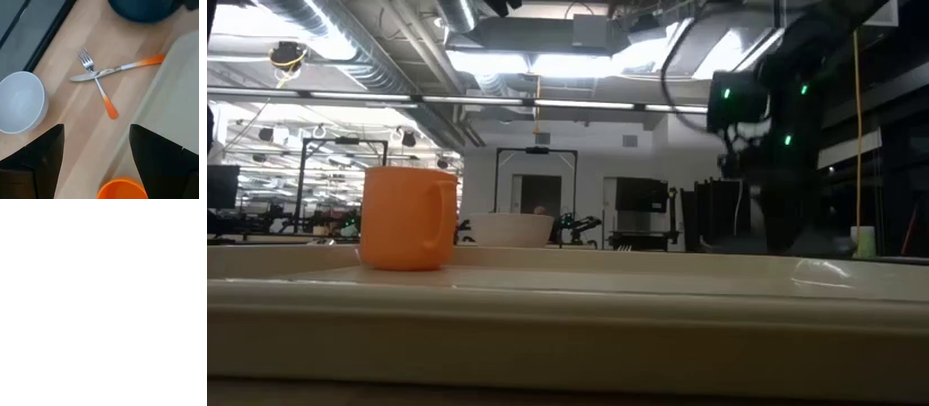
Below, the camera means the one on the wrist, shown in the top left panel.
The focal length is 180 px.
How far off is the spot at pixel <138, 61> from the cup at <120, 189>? 282 mm.
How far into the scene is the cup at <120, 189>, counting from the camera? 342 mm.
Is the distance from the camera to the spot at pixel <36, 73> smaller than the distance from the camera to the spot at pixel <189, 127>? Nope.
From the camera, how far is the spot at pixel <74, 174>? 393 mm.
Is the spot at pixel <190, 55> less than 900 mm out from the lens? Yep.
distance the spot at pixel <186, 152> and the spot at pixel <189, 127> 338 mm.
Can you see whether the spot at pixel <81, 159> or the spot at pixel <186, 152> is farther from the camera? The spot at pixel <81, 159>.
